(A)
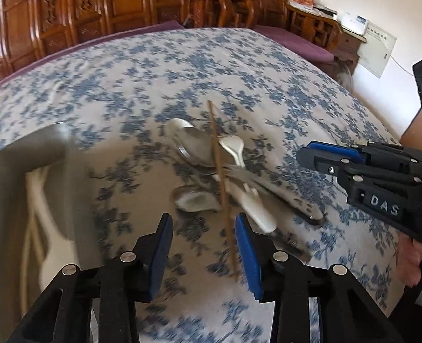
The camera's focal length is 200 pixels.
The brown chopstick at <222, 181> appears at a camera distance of 182 mm.
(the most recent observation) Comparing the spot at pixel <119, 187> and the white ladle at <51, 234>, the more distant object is the spot at pixel <119, 187>.
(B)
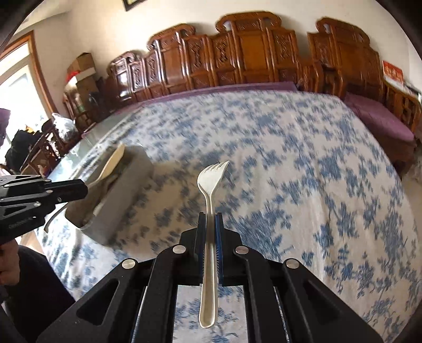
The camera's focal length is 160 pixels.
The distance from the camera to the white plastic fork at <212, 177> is 143 mm.
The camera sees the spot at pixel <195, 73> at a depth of 1168 mm.
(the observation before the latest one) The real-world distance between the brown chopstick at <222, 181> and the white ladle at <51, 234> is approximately 168 mm.
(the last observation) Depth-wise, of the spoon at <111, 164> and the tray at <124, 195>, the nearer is the spoon.
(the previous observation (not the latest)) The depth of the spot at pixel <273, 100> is 301 mm.
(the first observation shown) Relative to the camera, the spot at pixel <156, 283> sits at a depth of 74 mm.
